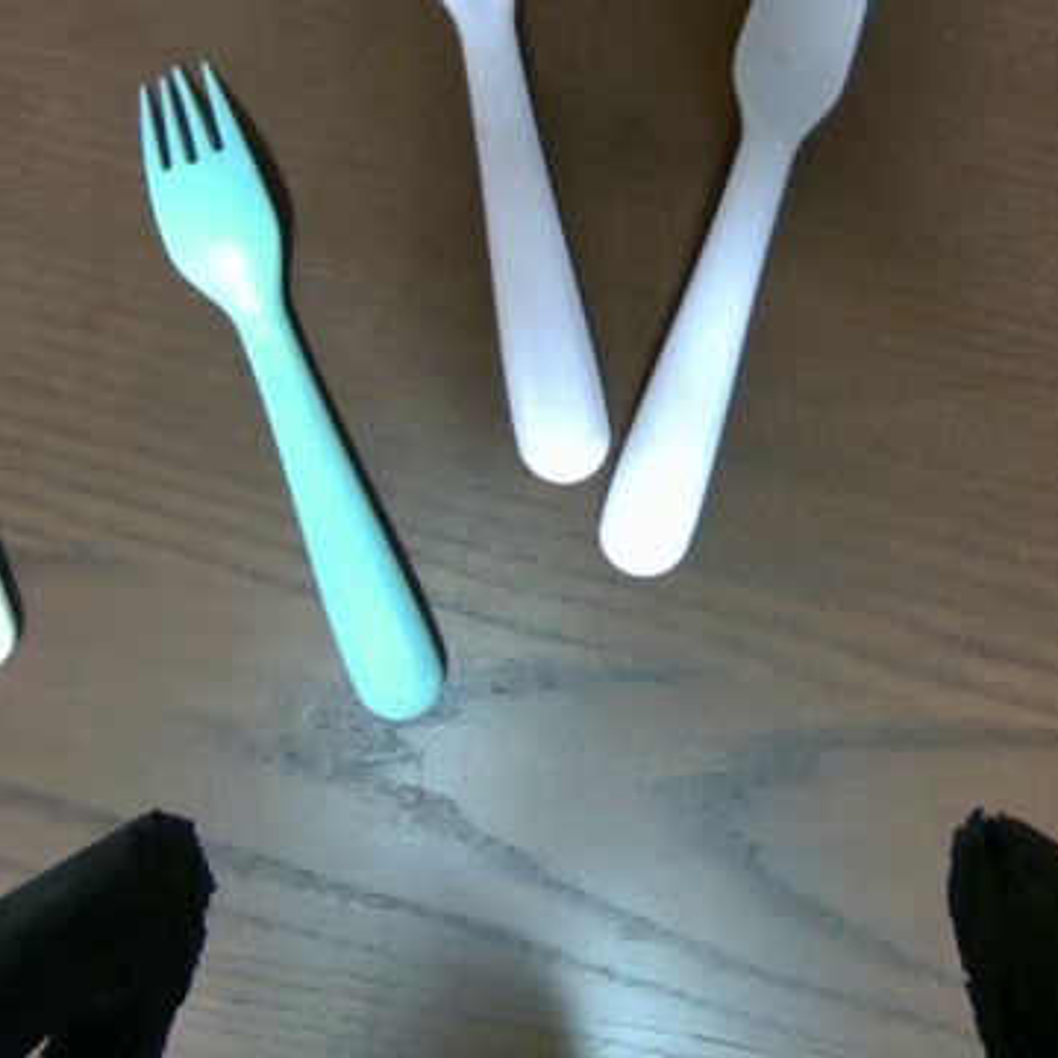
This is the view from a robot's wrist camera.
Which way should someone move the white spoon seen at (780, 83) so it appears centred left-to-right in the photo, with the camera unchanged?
left

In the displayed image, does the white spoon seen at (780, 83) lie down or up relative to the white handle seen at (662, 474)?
up

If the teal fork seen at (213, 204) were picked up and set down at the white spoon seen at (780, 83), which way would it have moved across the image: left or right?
right

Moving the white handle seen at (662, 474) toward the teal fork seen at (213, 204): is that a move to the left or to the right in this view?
left

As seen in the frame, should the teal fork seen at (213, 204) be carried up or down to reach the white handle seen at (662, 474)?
down

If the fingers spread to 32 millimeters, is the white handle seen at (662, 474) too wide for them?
nope

